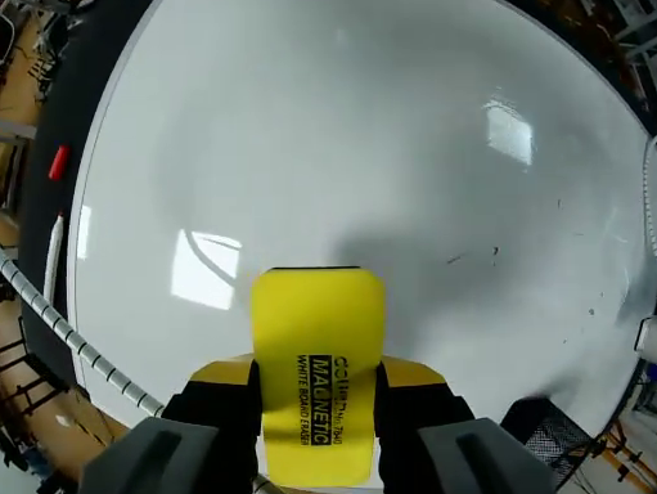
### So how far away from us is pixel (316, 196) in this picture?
18 centimetres, roughly.

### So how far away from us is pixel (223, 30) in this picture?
17 centimetres, roughly.

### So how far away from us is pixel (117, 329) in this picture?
19 centimetres, roughly.

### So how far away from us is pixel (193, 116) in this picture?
17 centimetres, roughly.

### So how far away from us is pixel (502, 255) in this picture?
18 centimetres, roughly.

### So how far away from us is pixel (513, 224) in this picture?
18 centimetres, roughly.

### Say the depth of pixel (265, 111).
Approximately 17 centimetres.

